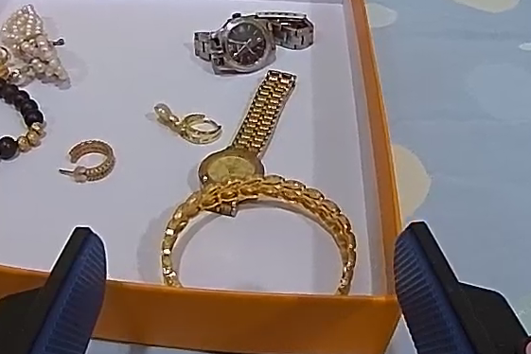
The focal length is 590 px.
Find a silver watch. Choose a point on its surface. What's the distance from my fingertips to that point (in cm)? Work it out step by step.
Where the fingertips would meet: at (254, 256), depth ≈ 12.9 cm
Silver watch: at (243, 44), depth ≈ 25.7 cm
Ahead = object depth − fingertip depth = 25.7 − 12.9 = 12.8 cm
Right of the fingertips ≈ -0.4 cm
Down from the fingertips ≈ -5.8 cm
Distance = √(ahead² + right² + down²) = √(12.8² + (-0.4)² + (-5.8)²) = 14.1 cm
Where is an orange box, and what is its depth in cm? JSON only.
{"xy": [128, 10], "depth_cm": 30.0}
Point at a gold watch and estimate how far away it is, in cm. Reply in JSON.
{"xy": [238, 160], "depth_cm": 20.6}
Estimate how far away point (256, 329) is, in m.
0.142
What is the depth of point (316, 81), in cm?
25.4
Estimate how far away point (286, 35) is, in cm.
27.2
